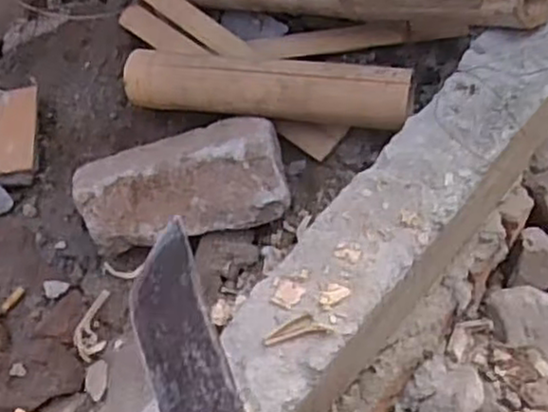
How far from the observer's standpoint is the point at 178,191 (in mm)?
637

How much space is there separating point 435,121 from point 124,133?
13.42 inches

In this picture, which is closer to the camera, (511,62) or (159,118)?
(511,62)

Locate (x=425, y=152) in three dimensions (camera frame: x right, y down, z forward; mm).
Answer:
(114, -40, 543)

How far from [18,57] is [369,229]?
49.4 cm

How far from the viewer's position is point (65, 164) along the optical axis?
737 mm

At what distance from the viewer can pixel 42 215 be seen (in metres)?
0.724

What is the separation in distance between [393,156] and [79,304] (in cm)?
32.2

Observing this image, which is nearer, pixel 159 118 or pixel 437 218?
pixel 437 218

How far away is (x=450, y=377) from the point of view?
27.02 inches

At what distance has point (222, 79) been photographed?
678 mm

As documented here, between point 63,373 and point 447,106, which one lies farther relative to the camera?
point 63,373

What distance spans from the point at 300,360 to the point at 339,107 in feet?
0.816

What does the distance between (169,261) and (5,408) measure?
0.353 meters

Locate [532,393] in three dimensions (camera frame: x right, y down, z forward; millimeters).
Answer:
(263, 190, 737)

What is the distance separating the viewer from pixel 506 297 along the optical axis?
73.9 cm

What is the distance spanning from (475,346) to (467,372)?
4.5 cm

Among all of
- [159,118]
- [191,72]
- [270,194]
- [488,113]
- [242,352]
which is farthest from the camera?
[159,118]

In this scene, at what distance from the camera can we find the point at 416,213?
0.520 metres

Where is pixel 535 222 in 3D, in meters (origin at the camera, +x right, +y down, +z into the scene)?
(0.282, 0.018, 0.776)

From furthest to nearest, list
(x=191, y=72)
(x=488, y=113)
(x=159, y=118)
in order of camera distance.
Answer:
(x=159, y=118), (x=191, y=72), (x=488, y=113)

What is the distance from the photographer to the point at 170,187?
2.090ft

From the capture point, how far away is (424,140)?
1.801 feet
